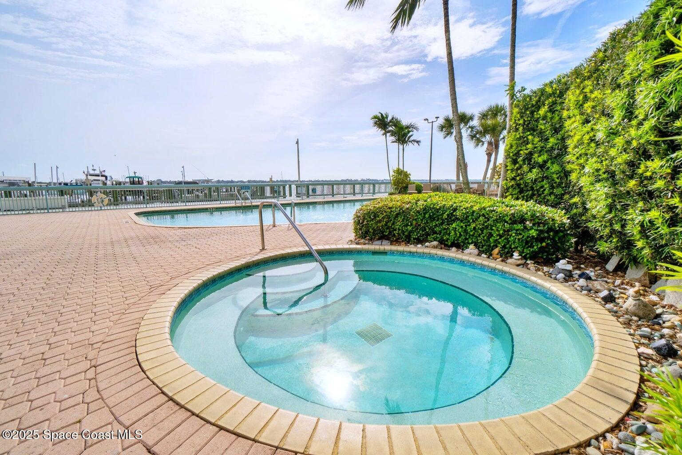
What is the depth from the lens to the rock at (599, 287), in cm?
296.3
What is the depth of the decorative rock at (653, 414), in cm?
136.5
